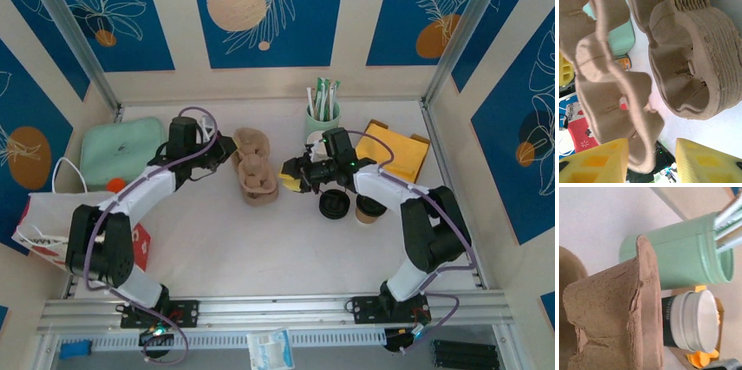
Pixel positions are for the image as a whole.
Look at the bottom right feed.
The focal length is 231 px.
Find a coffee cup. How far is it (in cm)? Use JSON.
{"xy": [690, 320], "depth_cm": 29.1}
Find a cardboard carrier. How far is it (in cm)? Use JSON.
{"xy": [613, 316], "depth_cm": 11.5}
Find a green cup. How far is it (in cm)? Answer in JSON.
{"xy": [683, 255], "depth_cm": 31.6}
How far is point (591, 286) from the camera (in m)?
0.12
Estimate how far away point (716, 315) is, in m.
0.35
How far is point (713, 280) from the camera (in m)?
0.32
